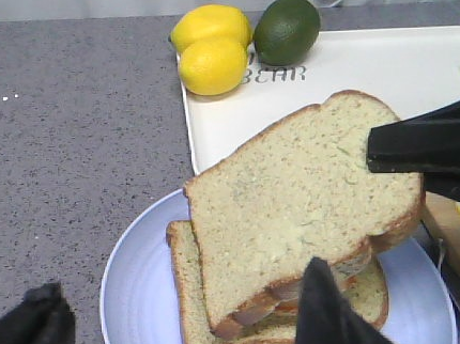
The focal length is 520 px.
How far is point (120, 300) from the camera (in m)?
0.356
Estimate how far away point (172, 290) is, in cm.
37.3
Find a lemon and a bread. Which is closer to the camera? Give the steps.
Lemon: pixel (212, 20), depth ≈ 55.0 cm
Bread: pixel (295, 197), depth ≈ 30.4 cm
Depths: 30.4 < 55.0
Answer: bread
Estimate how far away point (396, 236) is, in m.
0.272
